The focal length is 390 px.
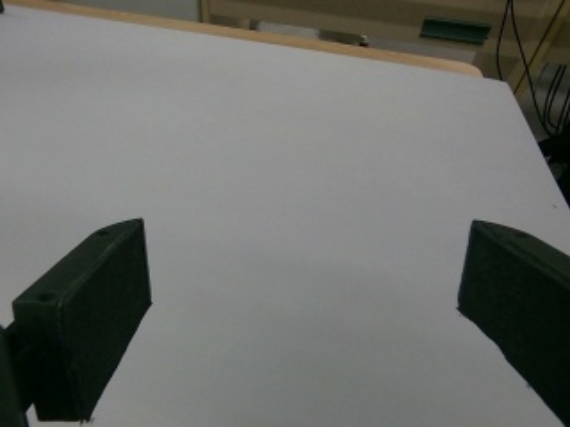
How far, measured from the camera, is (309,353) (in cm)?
16.3

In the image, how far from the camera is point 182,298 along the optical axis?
0.178 meters

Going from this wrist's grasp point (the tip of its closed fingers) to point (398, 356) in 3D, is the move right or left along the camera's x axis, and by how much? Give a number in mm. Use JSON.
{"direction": "right", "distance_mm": 43}

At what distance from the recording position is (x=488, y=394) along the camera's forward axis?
0.516ft

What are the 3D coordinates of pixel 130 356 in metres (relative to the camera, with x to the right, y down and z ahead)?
(-0.063, 0.058, 0.154)

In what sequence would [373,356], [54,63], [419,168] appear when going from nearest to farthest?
[373,356]
[419,168]
[54,63]

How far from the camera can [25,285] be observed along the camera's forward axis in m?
0.175

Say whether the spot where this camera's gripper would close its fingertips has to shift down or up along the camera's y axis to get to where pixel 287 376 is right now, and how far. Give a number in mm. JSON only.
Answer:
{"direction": "down", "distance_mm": 59}

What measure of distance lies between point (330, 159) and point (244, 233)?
94mm

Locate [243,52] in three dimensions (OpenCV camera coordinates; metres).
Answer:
(-0.045, -0.171, 0.409)

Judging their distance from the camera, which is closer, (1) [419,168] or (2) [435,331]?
(2) [435,331]

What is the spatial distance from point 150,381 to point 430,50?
140.6cm

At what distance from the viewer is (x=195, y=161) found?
0.258 metres

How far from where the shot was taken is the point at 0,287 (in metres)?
0.172

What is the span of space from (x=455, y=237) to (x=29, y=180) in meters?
0.255

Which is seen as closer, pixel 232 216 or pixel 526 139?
pixel 232 216

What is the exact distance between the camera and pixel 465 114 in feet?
1.116

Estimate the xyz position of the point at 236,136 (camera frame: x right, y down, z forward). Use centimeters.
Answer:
(-3.6, -5.7, 28.4)

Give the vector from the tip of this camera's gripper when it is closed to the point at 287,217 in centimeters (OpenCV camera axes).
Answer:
(-0.3, -0.4, 11.1)

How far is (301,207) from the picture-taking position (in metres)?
0.232

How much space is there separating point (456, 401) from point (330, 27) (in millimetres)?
1374

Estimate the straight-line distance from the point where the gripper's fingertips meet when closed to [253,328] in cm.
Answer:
7.4

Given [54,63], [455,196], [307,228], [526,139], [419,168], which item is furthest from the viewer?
[54,63]

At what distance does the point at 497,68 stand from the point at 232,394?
1415 millimetres

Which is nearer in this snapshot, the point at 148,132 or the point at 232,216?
the point at 232,216

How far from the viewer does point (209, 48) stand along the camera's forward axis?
1.348ft

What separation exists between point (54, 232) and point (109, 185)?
4.4 cm
